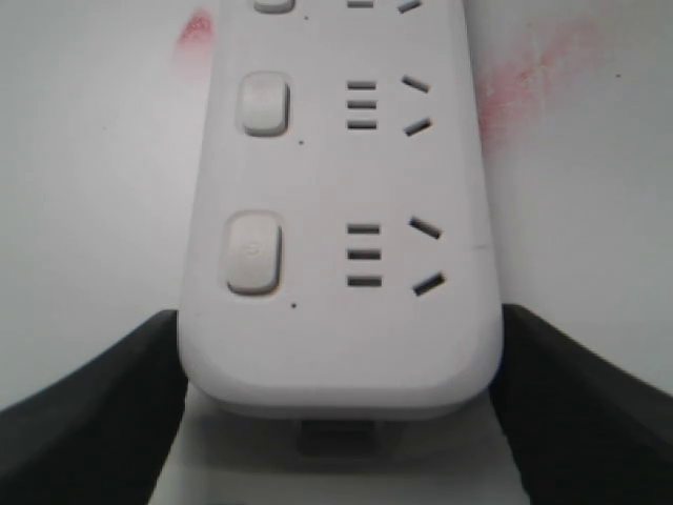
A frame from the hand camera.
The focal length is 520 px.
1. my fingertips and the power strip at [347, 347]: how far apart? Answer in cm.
Right now, the power strip at [347, 347] is 2.2 cm from the gripper tips.
